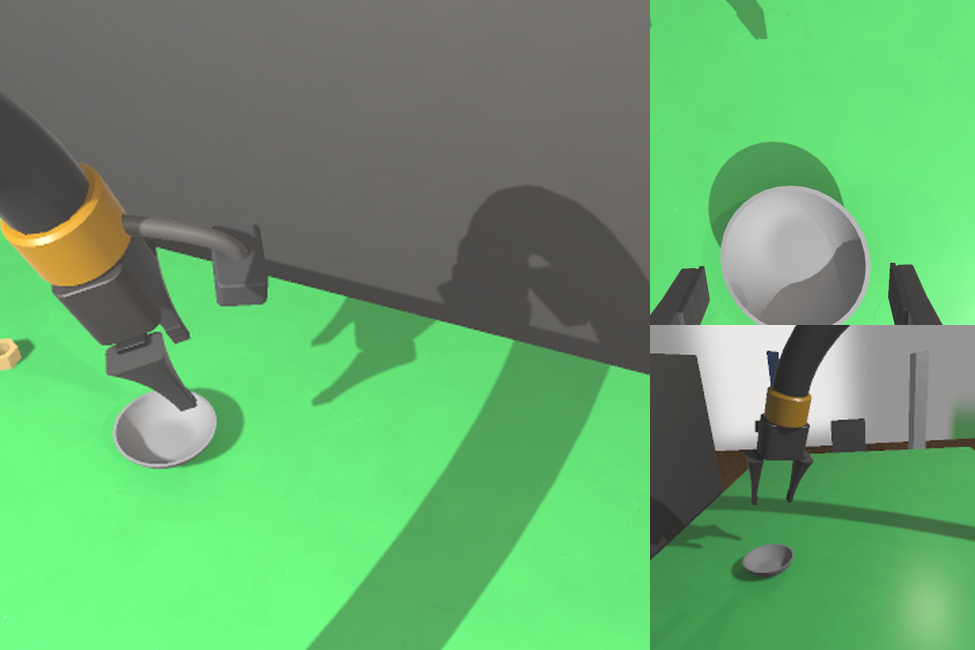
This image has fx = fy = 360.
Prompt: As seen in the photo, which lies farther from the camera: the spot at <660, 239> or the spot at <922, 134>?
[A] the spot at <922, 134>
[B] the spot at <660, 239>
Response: [B] the spot at <660, 239>

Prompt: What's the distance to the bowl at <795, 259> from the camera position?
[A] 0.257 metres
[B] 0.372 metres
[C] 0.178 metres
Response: [A] 0.257 metres

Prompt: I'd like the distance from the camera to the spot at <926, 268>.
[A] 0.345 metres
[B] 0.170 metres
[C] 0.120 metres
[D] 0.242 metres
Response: [D] 0.242 metres

